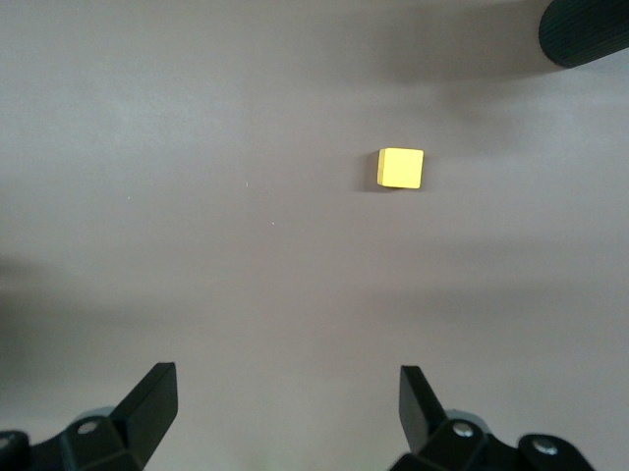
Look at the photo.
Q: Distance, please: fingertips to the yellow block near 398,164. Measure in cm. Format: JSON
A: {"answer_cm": 38.1}
